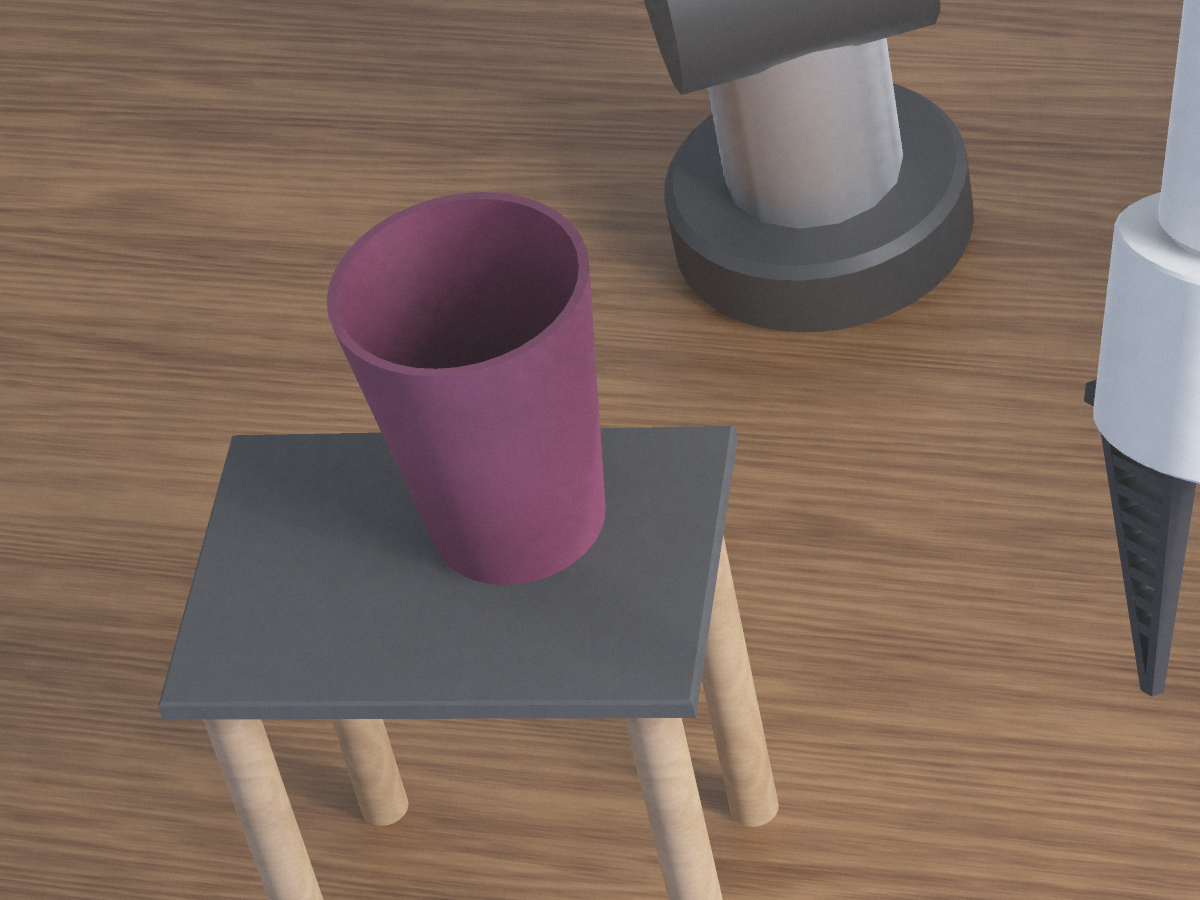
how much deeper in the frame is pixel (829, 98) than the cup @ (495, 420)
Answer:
Roughly 1.0 ft.
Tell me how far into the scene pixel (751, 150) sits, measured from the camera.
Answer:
About 4.8 ft.
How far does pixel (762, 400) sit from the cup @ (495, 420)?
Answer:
1.2 ft
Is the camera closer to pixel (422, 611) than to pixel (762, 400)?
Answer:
yes
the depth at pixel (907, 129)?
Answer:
Close to 4.9 ft.
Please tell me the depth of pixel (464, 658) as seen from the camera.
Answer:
Somewhere near 3.8 ft.
